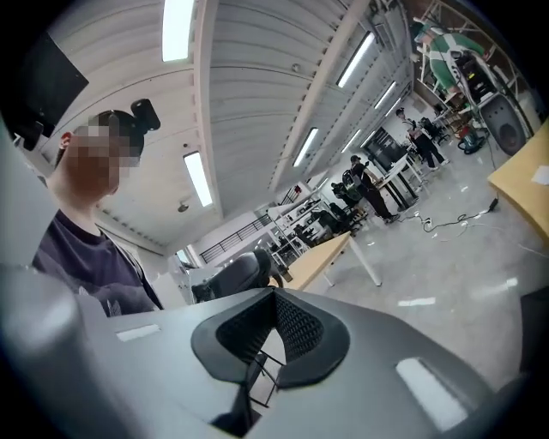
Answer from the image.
Q: Determine whether the point at (368, 252) is positioned at a distance of less than 3 m from the camera.
[A] No
[B] Yes
A: B
Q: Depth to the point at (235, 146), please.
[A] 3.19 m
[B] 2.05 m
[C] 4.94 m
[D] 1.32 m
A: B
Q: Tell me how far it is between the point at (324, 156) and the point at (340, 241).
[A] 7.69 m
[B] 2.57 m
[C] 4.44 m
A: C
Q: Is the point at (266, 149) set back farther from the camera than the point at (308, 172)?
[A] No
[B] Yes
A: A
Q: Need the closer of the point at (324, 156) and the point at (340, 241) to the camera.
[A] the point at (340, 241)
[B] the point at (324, 156)
A: A
Q: Judging from the image, how far is the point at (235, 146) from the point at (368, 252)?
[A] 3.08 m
[B] 5.34 m
A: A
Q: Let me check the distance from the point at (308, 172) to the point at (266, 149).
[A] 2.57 m
[B] 11.98 m
[C] 5.55 m
A: A
Q: Does the point at (232, 231) sit beyond the 9 m mark from the camera?
[A] No
[B] Yes
A: A
